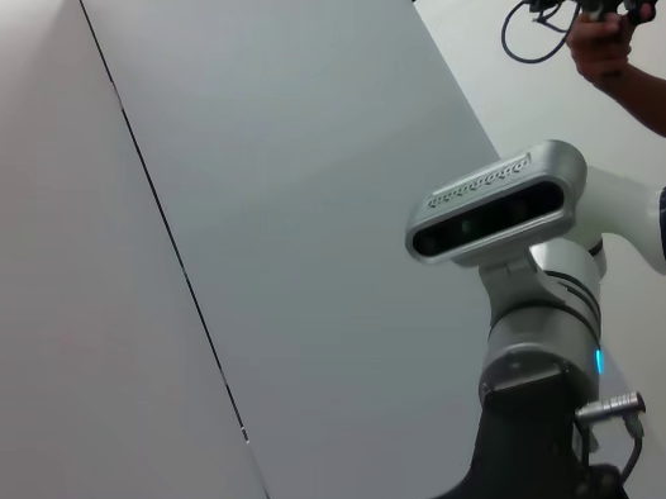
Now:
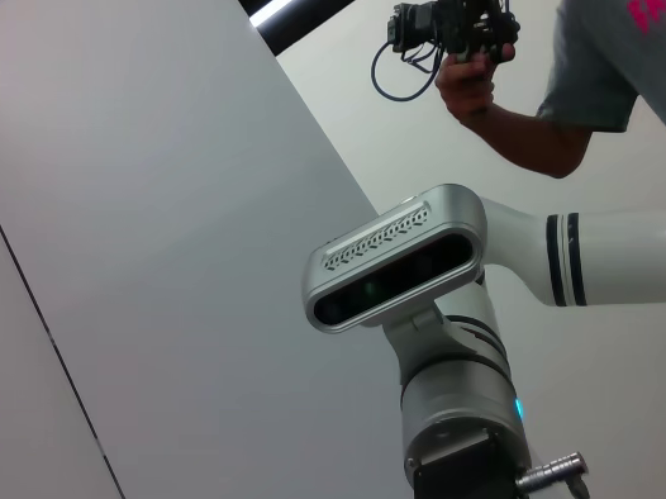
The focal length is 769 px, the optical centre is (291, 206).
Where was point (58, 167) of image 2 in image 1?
[195, 101]
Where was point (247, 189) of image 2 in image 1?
[373, 134]
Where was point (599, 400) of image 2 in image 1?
out of view
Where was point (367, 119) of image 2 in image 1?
[501, 74]
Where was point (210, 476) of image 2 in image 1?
[317, 404]
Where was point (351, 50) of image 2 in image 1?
[490, 0]
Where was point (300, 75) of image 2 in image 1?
[437, 23]
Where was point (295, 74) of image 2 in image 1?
[432, 22]
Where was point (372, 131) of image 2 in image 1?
[505, 86]
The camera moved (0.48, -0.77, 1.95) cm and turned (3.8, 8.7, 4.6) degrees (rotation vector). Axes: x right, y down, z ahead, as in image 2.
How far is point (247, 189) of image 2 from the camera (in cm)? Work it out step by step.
In image 1: (373, 134)
Lens distortion: small
Without the rotation = (373, 134) rotated by (-3.8, -8.7, -4.6) degrees = (252, 184)
Disparity in x = 252 − 247 = 5 px, too small to triangulate
Depth ≈ 92.4 cm
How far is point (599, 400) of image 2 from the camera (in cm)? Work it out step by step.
In image 1: out of view, so can't triangulate
Depth ≈ 234.7 cm
